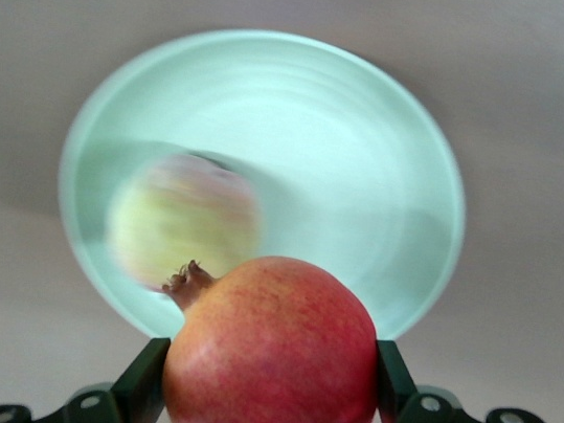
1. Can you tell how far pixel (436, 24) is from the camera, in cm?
~20.0 centimetres
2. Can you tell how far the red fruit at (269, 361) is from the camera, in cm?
~12.1 centimetres
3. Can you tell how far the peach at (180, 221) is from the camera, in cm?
~19.1 centimetres
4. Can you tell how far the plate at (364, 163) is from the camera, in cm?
~23.2 centimetres
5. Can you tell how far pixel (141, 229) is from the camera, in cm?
~19.0 centimetres
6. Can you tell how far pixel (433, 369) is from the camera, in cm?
~31.3 centimetres
